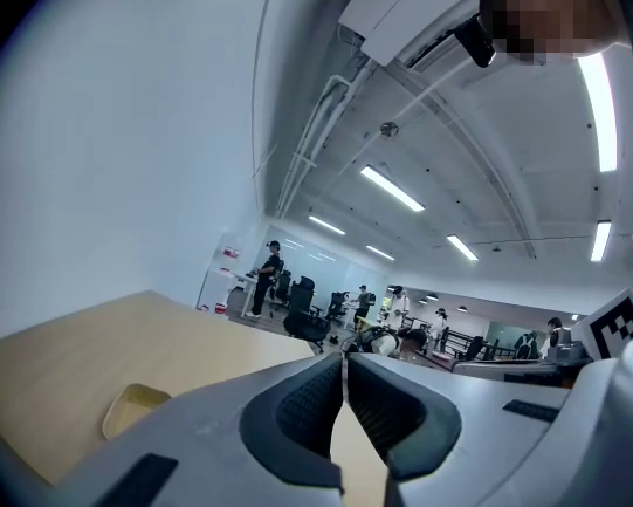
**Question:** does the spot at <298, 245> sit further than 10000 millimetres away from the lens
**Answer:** No.

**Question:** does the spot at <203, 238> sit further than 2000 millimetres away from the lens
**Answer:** No.

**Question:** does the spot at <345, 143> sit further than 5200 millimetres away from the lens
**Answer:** No.

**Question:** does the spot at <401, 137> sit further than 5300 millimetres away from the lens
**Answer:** No.

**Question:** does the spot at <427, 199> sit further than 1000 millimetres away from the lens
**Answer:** Yes.

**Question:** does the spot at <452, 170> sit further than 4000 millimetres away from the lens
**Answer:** No.

